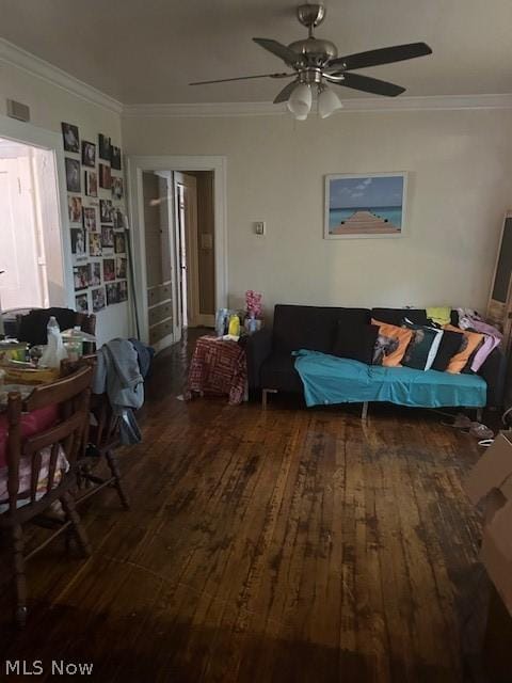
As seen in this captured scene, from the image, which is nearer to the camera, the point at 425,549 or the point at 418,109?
the point at 425,549

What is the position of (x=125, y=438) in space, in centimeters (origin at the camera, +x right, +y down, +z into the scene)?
(-65, 48, 240)

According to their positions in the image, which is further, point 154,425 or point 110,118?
point 110,118

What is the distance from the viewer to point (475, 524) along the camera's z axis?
239 cm

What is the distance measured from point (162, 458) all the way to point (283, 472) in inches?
30.6

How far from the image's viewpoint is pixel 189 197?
22.0ft

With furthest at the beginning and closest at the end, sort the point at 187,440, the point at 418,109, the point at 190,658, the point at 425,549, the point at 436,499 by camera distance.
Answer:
1. the point at 418,109
2. the point at 187,440
3. the point at 436,499
4. the point at 425,549
5. the point at 190,658

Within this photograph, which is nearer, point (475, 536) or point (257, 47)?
point (475, 536)

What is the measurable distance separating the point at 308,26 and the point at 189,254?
15.0ft

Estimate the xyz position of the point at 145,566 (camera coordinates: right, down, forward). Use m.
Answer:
(-0.47, 0.96, 2.07)

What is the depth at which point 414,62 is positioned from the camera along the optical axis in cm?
332

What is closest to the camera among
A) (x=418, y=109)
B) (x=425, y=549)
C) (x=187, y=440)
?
(x=425, y=549)

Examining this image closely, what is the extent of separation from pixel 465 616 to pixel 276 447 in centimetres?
162

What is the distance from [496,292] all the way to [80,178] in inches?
145

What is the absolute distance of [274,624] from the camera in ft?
5.84

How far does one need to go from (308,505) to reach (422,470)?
85 cm

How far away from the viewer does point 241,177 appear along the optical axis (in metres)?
4.59

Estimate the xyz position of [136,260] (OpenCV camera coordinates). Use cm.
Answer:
(-123, -83, 495)

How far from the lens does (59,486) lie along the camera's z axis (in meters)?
1.90

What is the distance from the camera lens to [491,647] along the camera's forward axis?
156 centimetres

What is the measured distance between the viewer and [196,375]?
416 centimetres

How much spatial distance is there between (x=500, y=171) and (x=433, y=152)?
1.96 feet

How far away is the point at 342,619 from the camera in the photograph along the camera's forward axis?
1810 mm
